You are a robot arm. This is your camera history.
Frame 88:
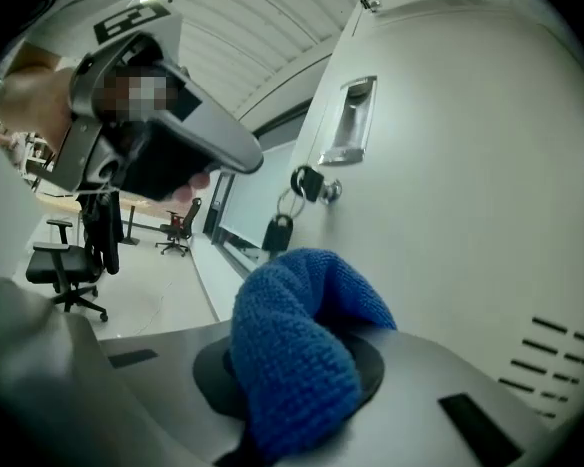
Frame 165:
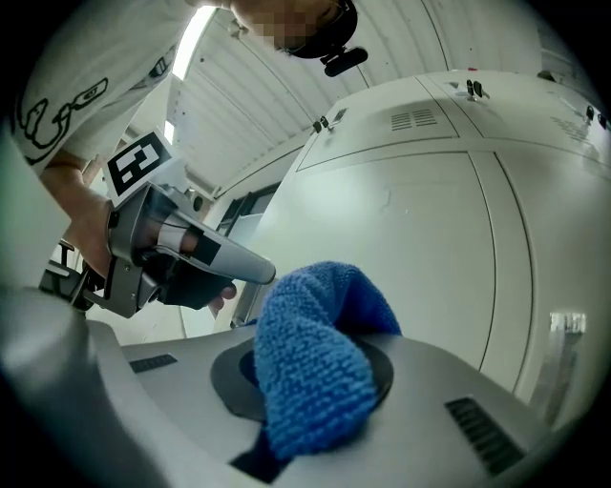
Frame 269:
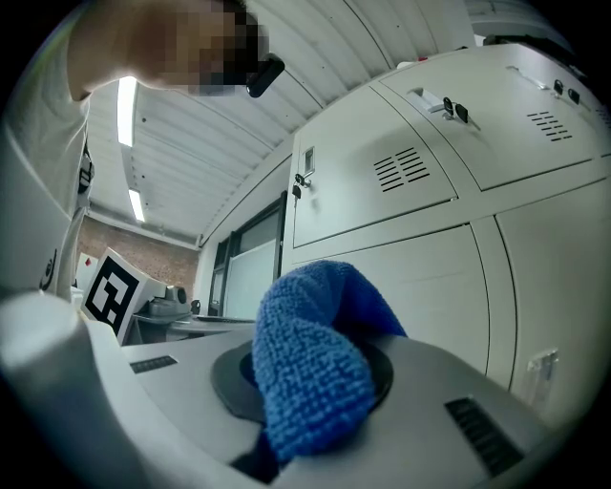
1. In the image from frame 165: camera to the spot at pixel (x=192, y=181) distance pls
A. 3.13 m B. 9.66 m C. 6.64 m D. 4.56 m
A.
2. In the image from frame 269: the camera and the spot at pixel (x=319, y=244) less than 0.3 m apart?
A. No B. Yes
B.
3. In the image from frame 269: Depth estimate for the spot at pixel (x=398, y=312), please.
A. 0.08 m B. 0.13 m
B.
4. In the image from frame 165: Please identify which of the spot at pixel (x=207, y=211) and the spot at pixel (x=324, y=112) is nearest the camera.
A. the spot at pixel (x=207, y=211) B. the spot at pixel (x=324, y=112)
B.
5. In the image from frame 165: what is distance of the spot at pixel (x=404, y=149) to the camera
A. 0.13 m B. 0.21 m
A.
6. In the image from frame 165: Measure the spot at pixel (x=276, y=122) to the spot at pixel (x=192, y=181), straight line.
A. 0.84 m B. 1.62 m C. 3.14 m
C.
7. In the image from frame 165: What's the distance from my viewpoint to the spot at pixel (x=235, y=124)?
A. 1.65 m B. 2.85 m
A.
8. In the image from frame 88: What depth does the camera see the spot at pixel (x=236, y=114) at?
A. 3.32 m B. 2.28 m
B.
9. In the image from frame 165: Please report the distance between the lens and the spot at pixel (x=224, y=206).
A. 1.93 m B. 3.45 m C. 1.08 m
B.
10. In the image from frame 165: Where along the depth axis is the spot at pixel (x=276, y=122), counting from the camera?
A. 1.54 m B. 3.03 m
A.
